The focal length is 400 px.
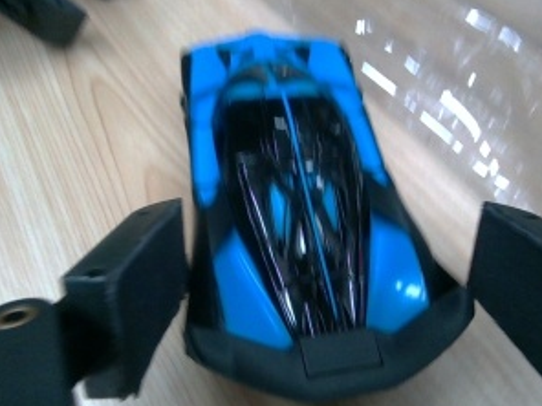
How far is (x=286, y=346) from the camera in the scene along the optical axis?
3.66 inches

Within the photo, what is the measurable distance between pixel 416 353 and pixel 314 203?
0.153ft

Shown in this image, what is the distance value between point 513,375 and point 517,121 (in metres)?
0.115

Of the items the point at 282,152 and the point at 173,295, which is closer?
the point at 173,295

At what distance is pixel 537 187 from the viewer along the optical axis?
6.09 inches

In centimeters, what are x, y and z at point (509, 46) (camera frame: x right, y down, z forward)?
(12.8, -8.4, 20.7)

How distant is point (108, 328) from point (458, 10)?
0.247 meters

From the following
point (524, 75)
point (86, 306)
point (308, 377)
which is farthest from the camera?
point (524, 75)

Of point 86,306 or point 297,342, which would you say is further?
point 297,342

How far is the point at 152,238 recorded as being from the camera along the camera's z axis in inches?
3.09

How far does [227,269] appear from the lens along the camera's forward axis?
3.61 inches

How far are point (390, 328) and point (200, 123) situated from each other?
0.288 ft

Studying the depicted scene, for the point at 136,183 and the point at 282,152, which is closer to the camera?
the point at 282,152

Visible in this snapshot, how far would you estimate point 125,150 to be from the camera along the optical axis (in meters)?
0.158

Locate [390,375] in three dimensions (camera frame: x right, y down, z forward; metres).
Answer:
(0.026, 0.038, 0.086)

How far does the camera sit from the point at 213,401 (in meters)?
0.109

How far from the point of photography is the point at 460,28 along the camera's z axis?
0.705 ft

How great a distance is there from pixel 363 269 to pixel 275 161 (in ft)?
0.136

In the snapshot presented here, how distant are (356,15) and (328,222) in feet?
0.513

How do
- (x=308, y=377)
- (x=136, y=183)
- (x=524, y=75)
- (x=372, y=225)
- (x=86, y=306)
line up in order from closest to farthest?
(x=86, y=306) → (x=308, y=377) → (x=372, y=225) → (x=136, y=183) → (x=524, y=75)

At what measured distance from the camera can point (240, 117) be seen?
0.131 metres

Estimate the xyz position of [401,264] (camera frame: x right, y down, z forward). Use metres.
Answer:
(0.034, 0.016, 0.102)

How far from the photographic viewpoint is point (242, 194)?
0.116 m
